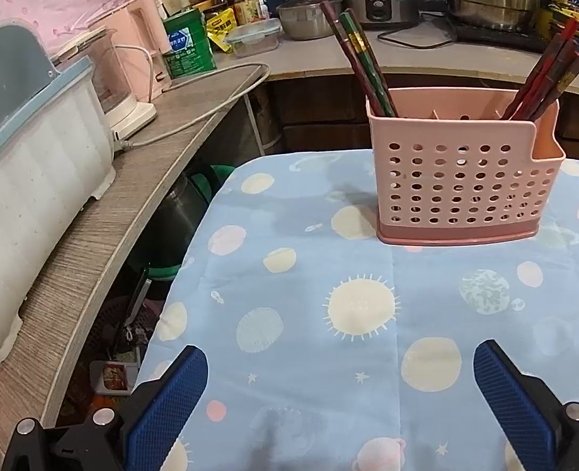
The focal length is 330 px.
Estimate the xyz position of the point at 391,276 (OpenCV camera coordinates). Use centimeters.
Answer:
(9.7, 3.9, 30.0)

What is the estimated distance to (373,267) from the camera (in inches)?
12.31

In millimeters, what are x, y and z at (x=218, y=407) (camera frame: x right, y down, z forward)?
(-67, 148, 254)

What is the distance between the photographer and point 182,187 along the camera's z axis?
625mm

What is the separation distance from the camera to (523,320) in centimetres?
23.0

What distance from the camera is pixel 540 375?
193mm

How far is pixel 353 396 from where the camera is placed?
23.4 cm

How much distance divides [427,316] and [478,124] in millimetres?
168

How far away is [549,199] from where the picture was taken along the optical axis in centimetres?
30.9

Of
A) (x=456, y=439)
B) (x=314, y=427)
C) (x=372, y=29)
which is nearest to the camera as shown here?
(x=456, y=439)

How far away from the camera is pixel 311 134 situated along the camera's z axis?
0.877 metres

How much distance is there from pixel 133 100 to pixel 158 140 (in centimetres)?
17.3

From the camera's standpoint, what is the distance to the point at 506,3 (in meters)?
0.525

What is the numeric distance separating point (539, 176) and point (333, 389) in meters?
0.263

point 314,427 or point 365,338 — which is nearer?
point 314,427

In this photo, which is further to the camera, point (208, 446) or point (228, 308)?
point (228, 308)

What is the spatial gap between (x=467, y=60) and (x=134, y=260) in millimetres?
831

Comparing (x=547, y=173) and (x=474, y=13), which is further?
(x=474, y=13)

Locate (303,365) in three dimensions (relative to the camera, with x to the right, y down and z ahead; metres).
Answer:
(0.009, 0.110, 0.264)

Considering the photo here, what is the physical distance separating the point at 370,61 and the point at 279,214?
21.1cm

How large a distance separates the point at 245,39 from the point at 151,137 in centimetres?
42.8

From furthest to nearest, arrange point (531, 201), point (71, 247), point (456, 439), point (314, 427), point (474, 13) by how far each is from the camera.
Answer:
1. point (474, 13)
2. point (71, 247)
3. point (531, 201)
4. point (314, 427)
5. point (456, 439)

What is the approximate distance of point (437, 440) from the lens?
0.191 m
